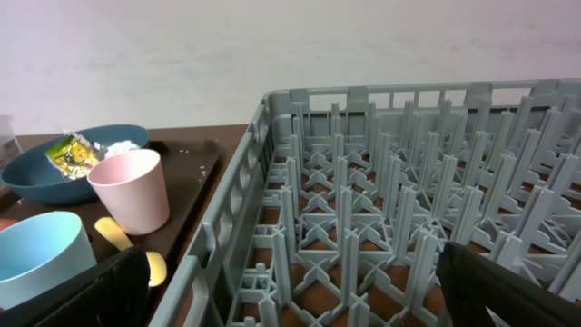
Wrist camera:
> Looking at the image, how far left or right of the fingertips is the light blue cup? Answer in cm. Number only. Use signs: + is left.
22.2
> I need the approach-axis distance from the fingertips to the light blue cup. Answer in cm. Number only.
14.2
